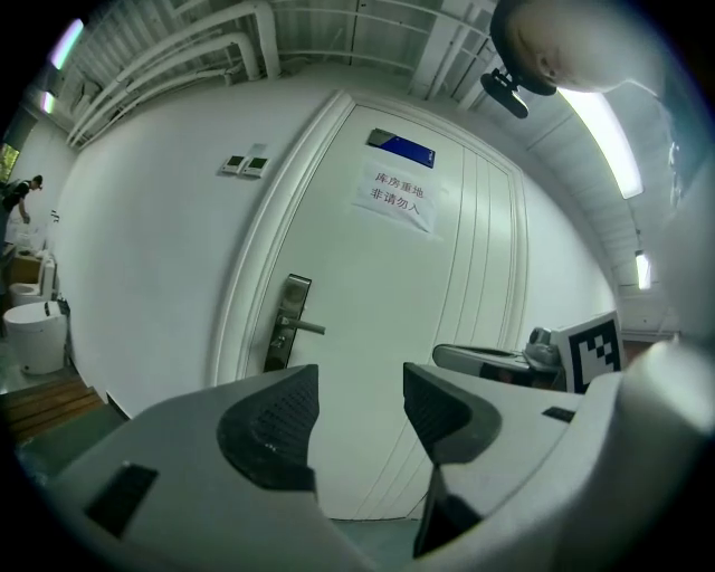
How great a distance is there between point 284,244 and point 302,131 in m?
0.504

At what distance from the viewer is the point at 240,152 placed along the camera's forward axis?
19.71 inches

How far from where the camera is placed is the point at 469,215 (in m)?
0.590

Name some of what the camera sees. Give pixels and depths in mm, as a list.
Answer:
- blue sign [401, 146]: 581 mm
- lock plate [288, 322]: 428 mm
- paper notice [393, 198]: 552 mm

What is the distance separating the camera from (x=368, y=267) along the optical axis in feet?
1.706

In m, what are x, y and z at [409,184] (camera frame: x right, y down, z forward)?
(0.185, -0.373, 0.567)

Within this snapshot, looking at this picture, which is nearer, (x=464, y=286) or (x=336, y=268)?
(x=336, y=268)

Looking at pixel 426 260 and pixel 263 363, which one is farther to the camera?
pixel 426 260

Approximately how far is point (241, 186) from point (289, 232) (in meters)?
0.289

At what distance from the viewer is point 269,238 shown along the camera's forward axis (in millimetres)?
480

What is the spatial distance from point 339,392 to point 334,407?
0.055 meters

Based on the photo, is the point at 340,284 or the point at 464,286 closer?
the point at 340,284

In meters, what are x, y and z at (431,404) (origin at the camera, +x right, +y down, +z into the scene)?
(0.032, 0.054, 0.063)

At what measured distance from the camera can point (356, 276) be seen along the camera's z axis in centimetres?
51.3

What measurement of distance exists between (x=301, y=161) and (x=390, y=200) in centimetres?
35.4

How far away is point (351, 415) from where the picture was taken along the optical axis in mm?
464

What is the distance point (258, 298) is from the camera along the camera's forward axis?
1.532ft

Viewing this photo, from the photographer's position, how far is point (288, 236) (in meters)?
0.501
